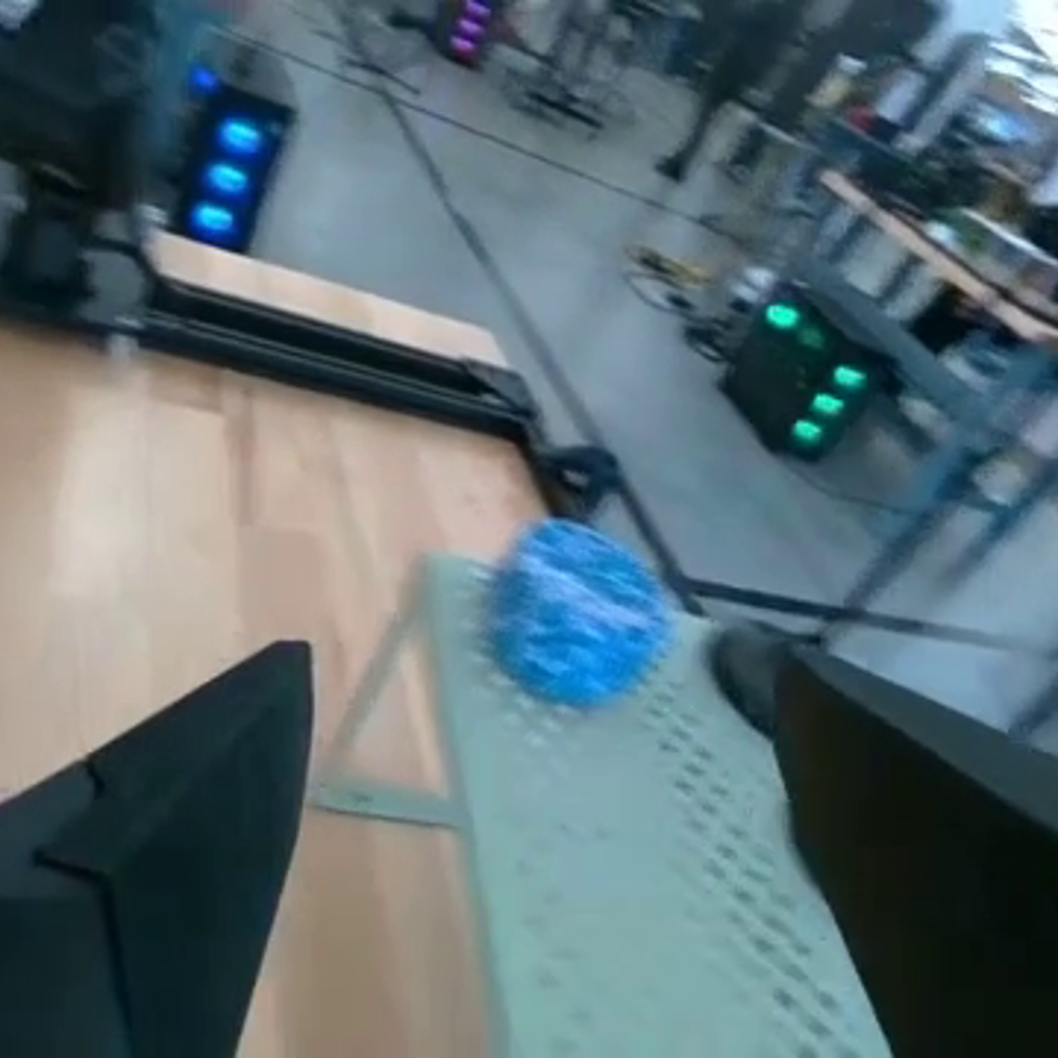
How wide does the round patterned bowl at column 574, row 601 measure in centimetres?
Around 6.1 centimetres.
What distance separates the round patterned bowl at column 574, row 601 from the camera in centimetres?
Around 30.8 centimetres.
